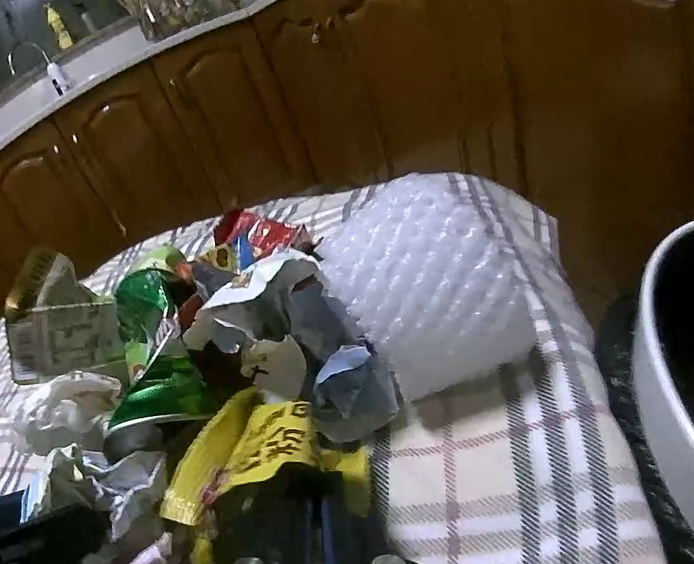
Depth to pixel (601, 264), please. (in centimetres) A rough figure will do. 64
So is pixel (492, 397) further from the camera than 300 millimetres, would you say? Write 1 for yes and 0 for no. 0
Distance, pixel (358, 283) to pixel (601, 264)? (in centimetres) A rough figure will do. 65
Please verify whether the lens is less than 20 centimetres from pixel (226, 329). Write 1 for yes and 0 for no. 1
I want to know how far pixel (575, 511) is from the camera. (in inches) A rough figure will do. 4
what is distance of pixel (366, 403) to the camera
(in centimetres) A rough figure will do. 16
